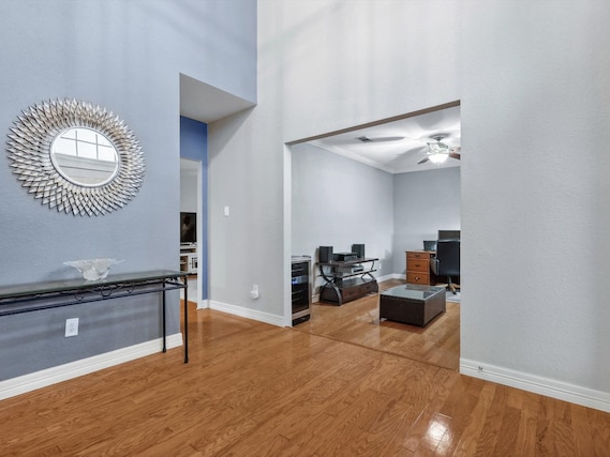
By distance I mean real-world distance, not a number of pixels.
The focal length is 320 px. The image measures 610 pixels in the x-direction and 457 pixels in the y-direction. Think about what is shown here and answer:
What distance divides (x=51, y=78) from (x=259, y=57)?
2137mm

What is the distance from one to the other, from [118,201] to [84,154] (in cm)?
41

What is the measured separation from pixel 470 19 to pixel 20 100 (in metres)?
3.13

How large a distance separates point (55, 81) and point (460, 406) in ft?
11.2

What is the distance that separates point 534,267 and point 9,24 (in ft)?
12.3

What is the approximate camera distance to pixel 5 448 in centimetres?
151

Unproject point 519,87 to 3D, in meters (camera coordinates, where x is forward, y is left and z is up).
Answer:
(2.10, -1.41, 0.93)

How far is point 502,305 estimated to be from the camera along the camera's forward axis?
7.11ft

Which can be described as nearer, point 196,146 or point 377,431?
point 377,431

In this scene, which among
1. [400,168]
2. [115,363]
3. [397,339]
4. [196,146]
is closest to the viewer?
[115,363]

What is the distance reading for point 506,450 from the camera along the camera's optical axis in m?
1.52

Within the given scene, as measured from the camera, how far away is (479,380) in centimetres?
221

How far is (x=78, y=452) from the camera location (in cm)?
149

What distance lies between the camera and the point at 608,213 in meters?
1.85

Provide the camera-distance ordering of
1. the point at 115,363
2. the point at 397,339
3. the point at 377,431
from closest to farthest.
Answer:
the point at 377,431, the point at 115,363, the point at 397,339

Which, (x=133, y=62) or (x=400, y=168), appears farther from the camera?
(x=400, y=168)

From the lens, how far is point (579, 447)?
1.54 m

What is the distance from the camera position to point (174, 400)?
1953 mm

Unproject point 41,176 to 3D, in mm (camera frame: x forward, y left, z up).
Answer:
(2134, 1796, 357)

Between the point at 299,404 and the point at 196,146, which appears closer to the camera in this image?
the point at 299,404

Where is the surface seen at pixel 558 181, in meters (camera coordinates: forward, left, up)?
(1.99, -1.58, 0.29)

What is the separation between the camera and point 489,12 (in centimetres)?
221

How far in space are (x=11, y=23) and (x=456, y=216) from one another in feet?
22.8
